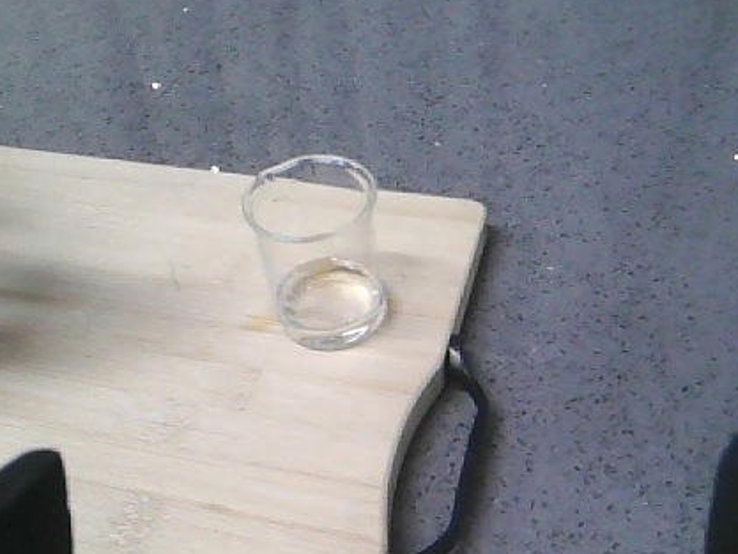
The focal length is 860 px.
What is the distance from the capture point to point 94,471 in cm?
30.7

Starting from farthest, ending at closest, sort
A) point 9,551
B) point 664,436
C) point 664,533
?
point 664,436 → point 664,533 → point 9,551

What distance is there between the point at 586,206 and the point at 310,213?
0.476 feet

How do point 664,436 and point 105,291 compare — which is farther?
point 105,291

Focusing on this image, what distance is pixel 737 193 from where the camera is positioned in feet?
1.350

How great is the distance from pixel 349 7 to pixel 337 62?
7.3cm

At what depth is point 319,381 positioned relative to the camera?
32.6cm

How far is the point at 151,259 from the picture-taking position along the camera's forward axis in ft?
1.276

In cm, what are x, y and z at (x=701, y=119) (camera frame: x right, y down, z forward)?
(17.8, -8.4, 45.9)

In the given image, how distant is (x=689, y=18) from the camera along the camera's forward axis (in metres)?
0.539

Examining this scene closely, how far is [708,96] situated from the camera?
47.4 centimetres

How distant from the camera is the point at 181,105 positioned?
0.517 metres

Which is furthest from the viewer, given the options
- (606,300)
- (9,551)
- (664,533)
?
(606,300)

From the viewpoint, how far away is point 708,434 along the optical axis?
0.314m

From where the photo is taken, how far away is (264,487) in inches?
11.58

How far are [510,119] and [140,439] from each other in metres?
0.269

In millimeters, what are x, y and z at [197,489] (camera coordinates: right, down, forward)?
(-58, 72, 296)

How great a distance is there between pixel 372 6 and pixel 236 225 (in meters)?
0.256

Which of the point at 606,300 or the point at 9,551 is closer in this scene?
the point at 9,551

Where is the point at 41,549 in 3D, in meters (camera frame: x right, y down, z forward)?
(-0.039, 0.033, 0.107)

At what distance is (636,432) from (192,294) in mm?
188

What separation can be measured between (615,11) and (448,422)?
0.346 meters

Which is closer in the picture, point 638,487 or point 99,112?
point 638,487
